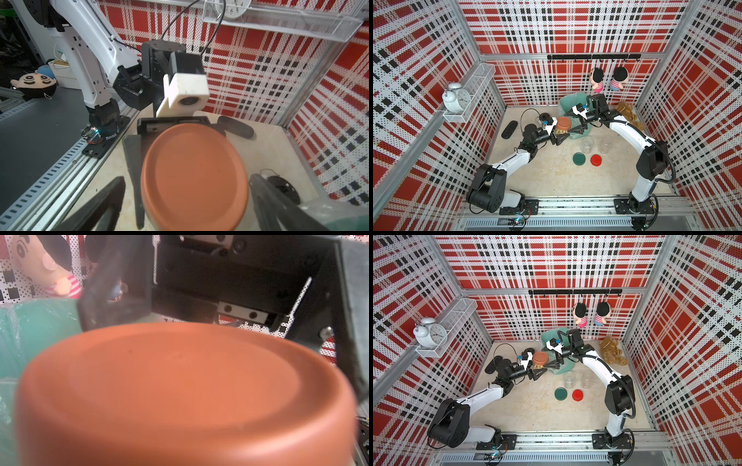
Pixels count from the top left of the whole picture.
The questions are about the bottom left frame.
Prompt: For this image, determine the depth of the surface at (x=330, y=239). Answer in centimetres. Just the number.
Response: 9.9

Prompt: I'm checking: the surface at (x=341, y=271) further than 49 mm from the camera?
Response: Yes.

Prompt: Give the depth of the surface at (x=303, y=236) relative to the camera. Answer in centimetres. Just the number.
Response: 10.2

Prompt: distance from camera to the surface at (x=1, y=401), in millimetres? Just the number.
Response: 116

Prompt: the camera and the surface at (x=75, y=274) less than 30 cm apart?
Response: No.

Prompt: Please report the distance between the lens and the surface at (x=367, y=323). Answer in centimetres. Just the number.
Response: 7.7

